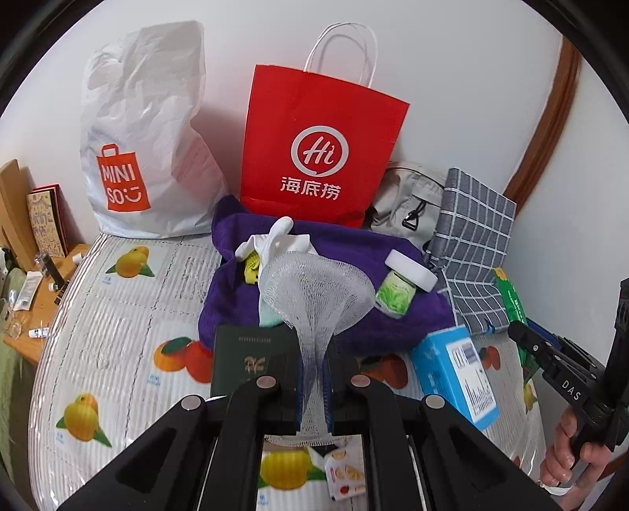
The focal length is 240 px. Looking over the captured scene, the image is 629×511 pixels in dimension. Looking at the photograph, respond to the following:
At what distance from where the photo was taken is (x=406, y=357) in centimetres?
31.3

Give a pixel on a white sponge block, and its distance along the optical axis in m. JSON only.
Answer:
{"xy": [411, 271], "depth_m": 0.350}

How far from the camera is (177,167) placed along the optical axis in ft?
0.797

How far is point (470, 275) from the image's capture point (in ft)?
1.467

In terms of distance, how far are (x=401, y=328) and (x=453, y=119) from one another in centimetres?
46.5

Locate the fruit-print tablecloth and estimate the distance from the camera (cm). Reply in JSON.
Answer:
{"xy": [118, 333], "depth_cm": 22.8}

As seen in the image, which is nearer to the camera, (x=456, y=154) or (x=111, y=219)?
(x=111, y=219)

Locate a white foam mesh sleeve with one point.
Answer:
[315, 291]

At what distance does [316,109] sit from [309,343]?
1.005ft

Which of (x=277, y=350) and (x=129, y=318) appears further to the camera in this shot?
(x=129, y=318)

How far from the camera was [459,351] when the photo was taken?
0.878ft

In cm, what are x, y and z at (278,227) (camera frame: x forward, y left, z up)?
(28.0, 3.8, 5.3)

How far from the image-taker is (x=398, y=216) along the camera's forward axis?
1.438 ft

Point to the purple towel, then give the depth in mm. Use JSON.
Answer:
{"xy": [388, 333], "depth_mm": 290}

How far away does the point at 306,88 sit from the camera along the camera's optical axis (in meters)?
0.254

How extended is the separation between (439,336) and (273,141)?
35.5cm

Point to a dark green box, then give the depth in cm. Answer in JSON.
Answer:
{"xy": [251, 357], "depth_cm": 20.5}

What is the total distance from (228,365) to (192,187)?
239mm

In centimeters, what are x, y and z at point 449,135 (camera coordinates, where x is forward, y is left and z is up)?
(41.6, -31.6, 31.2)

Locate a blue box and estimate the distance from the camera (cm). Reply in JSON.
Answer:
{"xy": [456, 374], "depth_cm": 24.4}

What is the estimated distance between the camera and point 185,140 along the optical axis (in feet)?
0.768

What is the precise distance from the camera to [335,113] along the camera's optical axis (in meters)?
0.282

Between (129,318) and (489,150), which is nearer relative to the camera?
(129,318)
